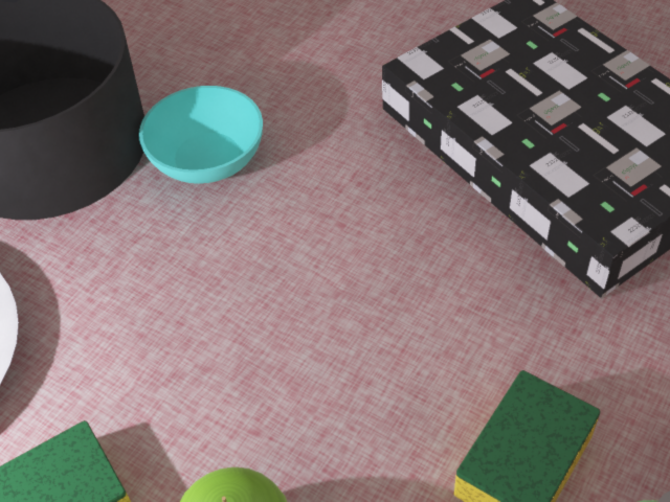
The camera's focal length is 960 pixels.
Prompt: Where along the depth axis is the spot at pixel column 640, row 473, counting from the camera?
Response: Approx. 70.8 centimeters.

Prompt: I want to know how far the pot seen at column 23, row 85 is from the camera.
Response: Approx. 100.2 centimeters.

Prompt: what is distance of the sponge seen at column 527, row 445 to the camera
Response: Approx. 68.4 centimeters.

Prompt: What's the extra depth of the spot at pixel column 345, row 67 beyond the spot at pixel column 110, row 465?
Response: Approx. 30.3 centimeters.

